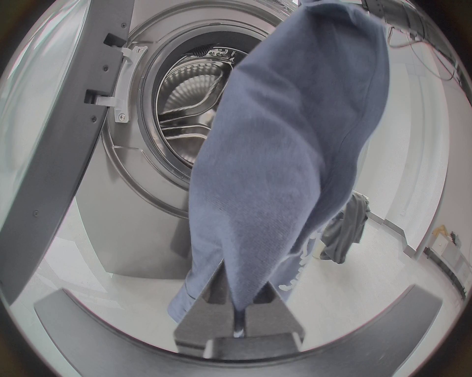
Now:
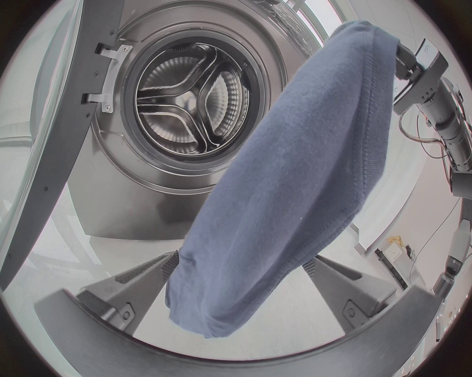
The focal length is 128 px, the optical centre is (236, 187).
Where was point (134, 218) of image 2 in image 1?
[163, 254]
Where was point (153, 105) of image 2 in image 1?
[176, 128]
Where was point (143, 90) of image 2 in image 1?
[165, 113]
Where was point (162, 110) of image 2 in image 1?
[186, 132]
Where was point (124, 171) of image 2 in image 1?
[147, 196]
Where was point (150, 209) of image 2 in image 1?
[182, 243]
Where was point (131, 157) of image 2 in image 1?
[154, 178]
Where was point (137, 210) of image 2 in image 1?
[165, 244]
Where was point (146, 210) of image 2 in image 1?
[177, 244]
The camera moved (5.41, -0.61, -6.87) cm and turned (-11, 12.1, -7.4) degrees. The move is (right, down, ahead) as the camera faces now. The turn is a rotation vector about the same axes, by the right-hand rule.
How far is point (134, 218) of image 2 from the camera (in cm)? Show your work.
Same point in image 1: (163, 254)
Lens distortion: too large to triangulate
Depth by eye ≈ 29.9 cm
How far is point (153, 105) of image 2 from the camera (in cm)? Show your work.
Same point in image 1: (176, 128)
Lens distortion: too large to triangulate
Depth by eye ≈ 38.1 cm
